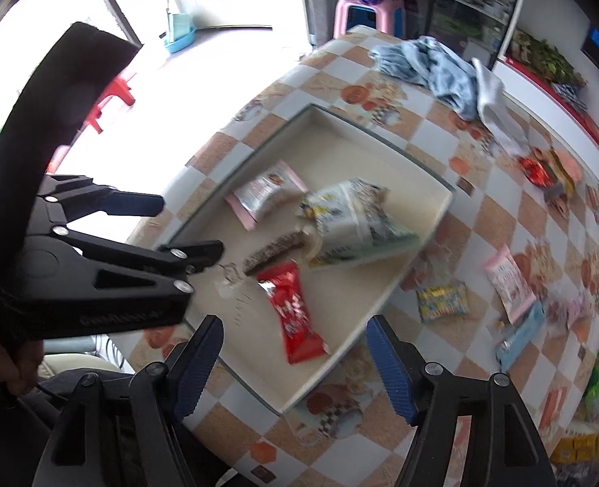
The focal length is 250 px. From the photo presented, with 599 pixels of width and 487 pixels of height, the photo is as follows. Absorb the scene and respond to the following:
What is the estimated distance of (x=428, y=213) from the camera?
257mm

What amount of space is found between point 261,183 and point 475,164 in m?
0.29

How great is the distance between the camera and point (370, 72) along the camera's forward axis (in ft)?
1.13

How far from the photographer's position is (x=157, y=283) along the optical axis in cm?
8.7

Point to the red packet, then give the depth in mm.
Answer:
(294,312), 225 mm

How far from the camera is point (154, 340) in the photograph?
0.810 ft

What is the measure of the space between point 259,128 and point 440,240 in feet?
0.90

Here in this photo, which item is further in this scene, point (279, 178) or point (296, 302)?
point (279, 178)

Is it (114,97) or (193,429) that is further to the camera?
(114,97)

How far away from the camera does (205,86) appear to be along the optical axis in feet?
4.08

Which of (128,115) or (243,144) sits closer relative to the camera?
(243,144)

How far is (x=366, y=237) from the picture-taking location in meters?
0.20

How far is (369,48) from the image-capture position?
36.9 centimetres

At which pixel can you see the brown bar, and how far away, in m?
[276,252], 0.246 m

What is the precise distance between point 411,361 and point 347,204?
0.492 ft

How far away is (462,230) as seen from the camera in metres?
0.25

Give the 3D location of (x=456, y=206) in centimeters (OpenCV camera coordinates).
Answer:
(19.1, -4.6, 26.0)

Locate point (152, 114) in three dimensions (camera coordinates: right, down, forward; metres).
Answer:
(-0.922, -0.833, 1.236)

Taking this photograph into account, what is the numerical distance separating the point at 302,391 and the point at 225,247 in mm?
169
